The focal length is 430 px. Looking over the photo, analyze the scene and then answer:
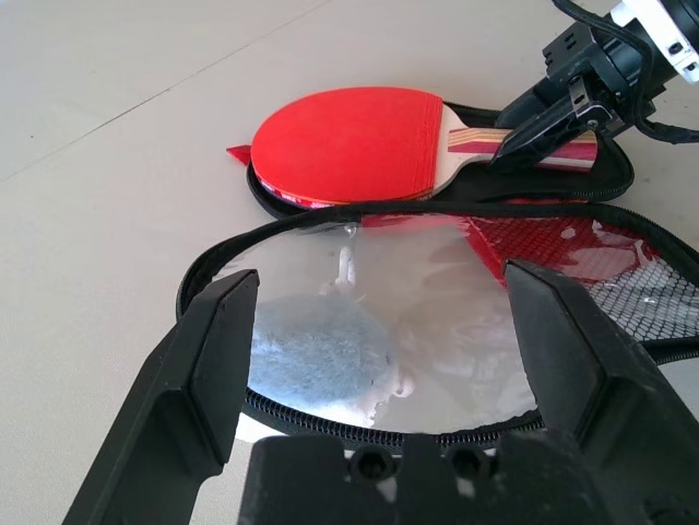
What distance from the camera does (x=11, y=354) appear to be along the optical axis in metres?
0.237

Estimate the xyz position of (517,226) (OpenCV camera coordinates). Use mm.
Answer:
(101, -23, 260)

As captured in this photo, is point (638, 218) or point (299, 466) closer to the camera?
point (299, 466)

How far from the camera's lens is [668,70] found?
24.1 cm

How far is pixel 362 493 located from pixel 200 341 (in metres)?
0.046

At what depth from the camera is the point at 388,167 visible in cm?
31.1

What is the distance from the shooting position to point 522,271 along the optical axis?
4.33 inches

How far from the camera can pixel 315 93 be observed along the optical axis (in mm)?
420

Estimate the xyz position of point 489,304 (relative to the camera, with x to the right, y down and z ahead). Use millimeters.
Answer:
(76, 21, 234)

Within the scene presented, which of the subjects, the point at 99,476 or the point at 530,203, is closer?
the point at 99,476

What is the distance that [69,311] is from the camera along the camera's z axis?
0.256m

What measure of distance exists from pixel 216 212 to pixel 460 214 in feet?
0.555

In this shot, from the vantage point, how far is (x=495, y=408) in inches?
8.00

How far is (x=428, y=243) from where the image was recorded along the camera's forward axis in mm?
268

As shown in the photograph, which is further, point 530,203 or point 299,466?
point 530,203

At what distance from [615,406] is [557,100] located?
10.59 inches

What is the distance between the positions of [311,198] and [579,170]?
0.189 m
